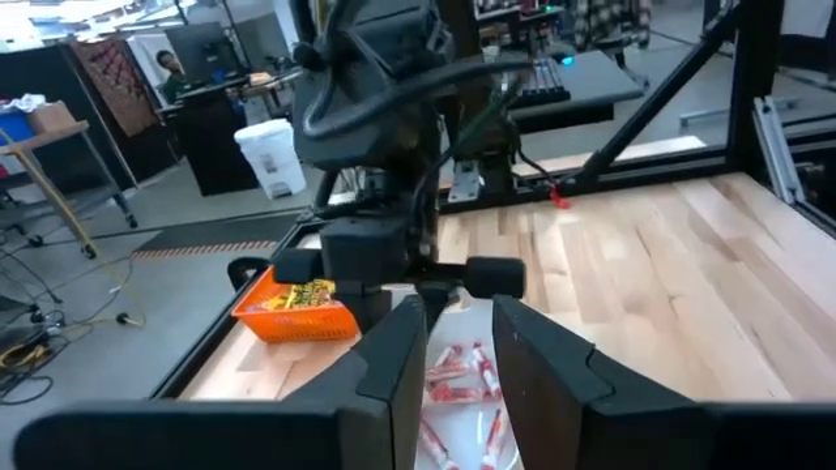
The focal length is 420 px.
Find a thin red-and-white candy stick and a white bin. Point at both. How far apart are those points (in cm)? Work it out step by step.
Thin red-and-white candy stick: pixel (431, 441), depth ~ 33.7 cm
White bin: pixel (265, 139), depth ~ 355.2 cm
Difference in the image plane ~ 165.8 cm
Depth difference = 355.2 - 33.7 = 321.5 cm
Total distance = sqrt(difference in the image plane**2 + depth difference**2) = sqrt(165.8**2 + 321.5**2) = 361.7 cm
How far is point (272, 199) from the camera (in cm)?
378.6
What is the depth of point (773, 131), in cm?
55.4
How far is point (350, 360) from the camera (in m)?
0.070
